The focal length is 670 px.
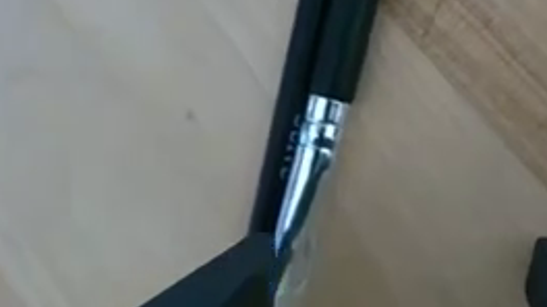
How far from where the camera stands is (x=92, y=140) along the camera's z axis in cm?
13.0

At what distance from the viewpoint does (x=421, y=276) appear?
0.360ft

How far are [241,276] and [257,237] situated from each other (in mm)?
17

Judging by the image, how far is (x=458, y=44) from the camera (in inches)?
4.18

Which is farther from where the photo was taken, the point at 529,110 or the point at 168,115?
the point at 168,115

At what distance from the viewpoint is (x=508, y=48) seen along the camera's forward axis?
0.103 metres

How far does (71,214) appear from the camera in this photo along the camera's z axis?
5.23 inches

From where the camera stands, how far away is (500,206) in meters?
0.105

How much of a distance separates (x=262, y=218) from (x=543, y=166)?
0.157 ft

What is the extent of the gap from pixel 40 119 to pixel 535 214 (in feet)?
0.306

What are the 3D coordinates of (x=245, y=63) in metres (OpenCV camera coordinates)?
(-0.005, -0.016, 0.119)

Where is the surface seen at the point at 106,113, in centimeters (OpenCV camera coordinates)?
(-3.1, -0.8, 12.9)

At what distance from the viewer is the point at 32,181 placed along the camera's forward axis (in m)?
0.136

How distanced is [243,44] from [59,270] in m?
0.057

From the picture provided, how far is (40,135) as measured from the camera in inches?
5.30

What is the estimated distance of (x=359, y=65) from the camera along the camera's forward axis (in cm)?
11.0

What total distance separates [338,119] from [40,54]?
6.1cm

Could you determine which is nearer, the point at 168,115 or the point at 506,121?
the point at 506,121

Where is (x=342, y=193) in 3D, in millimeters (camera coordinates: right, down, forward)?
(12, 7, 114)
